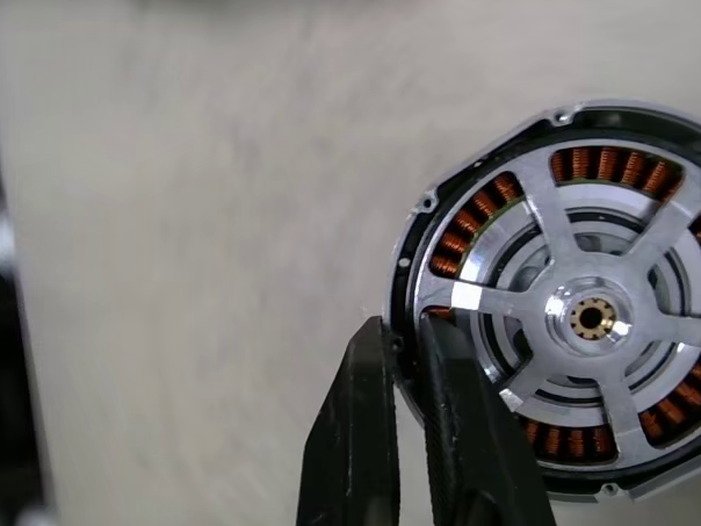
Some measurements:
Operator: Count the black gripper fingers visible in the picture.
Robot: There are two black gripper fingers.
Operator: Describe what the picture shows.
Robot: Two black gripper fingers pinch the rim of a round, silver, spoked motor part with copper coils and a brass-coloured centre, above a blurry pale surface.
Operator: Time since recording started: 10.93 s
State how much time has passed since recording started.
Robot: 10.93 s
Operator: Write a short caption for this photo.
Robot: A black gripper holds the edge of a round metal motor part with copper windings.
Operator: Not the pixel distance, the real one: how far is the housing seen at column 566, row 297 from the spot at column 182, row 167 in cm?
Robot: roughly 15.6 centimeters
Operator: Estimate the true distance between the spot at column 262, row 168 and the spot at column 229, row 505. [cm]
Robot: roughly 13.1 centimeters
